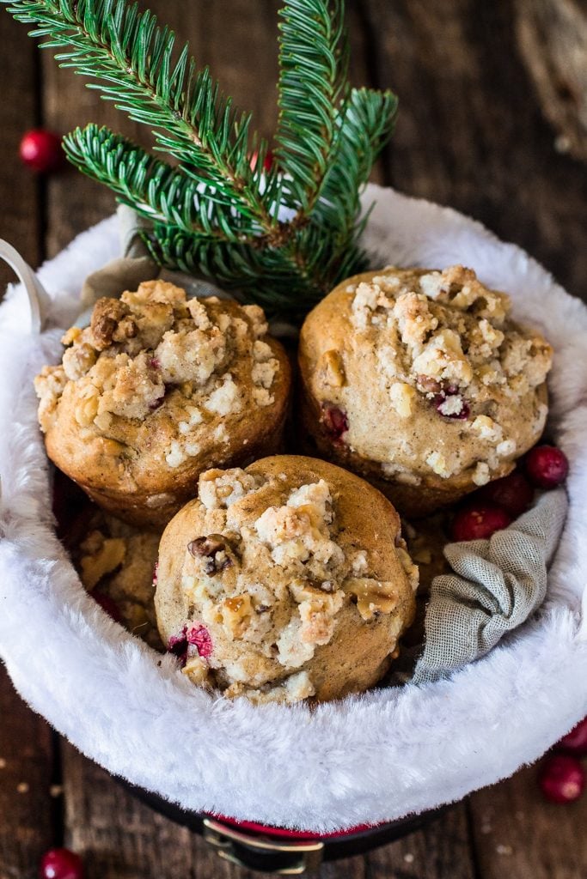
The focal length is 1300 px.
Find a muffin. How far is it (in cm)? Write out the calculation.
Location: (285, 582)
Edge pixels: (158, 582), (415, 582)
Size in the image = 415 - 158 = 257 px
Real size ~ 7.0 cm
Distance from the camera = focal length * real size / size in the image = 1300 * 7.0 / 257 = 35.4 cm
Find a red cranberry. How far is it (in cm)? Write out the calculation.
Location: (509, 493)
Edge pixels: (478, 491), (534, 495)
Size in the image = sqrt((534 - 478)**2 + (495 - 491)**2) = 56 px
Real size ~ 1.8 cm
Distance from the camera = focal length * real size / size in the image = 1300 * 1.8 / 56 = 41.8 cm
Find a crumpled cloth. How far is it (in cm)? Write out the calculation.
Location: (489, 589)
Edge pixels: (413, 682), (565, 494)
Size in the image = sqrt((565 - 413)**2 + (682 - 494)**2) = 242 px
Real size ~ 7.0 cm
Distance from the camera = focal length * real size / size in the image = 1300 * 7.0 / 242 = 37.6 cm
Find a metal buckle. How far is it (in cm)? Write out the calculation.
Location: (262, 851)
Edge pixels: (204, 837), (320, 864)
Size in the image = sqrt((320 - 204)**2 + (864 - 837)**2) = 119 px
Real size ~ 4.1 cm
Distance from the camera = focal length * real size / size in the image = 1300 * 4.1 / 119 = 44.8 cm
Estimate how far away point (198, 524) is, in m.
0.361
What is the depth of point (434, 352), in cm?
37.2
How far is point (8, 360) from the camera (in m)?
0.406
